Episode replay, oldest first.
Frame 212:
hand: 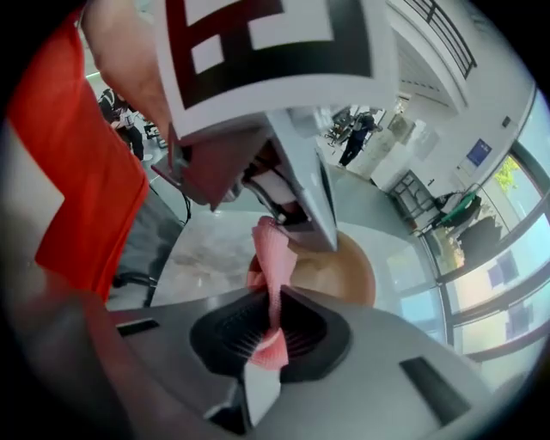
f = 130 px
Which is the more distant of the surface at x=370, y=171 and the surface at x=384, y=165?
the surface at x=370, y=171
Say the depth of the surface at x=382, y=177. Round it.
roughly 7 feet
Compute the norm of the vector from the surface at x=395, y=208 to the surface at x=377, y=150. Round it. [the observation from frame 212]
roughly 5 feet
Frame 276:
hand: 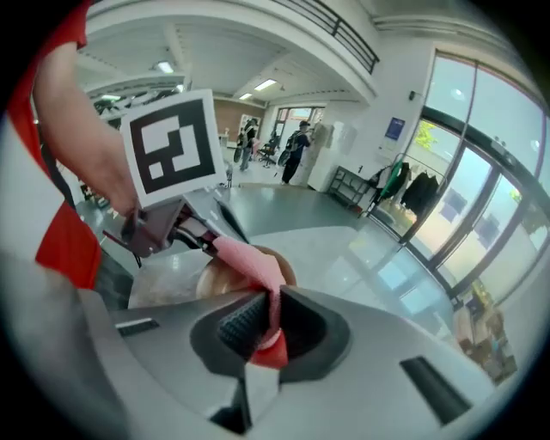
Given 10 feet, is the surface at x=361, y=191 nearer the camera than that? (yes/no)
yes
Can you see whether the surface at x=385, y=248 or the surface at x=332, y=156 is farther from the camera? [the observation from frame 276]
the surface at x=332, y=156
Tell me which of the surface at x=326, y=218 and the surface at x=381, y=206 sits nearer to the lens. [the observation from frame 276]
the surface at x=326, y=218
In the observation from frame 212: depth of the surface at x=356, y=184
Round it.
roughly 7 feet
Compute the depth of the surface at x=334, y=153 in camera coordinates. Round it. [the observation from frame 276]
roughly 8 feet
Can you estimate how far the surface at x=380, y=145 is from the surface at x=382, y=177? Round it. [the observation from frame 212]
roughly 3 feet
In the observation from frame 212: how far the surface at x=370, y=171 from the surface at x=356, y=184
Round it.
roughly 3 feet
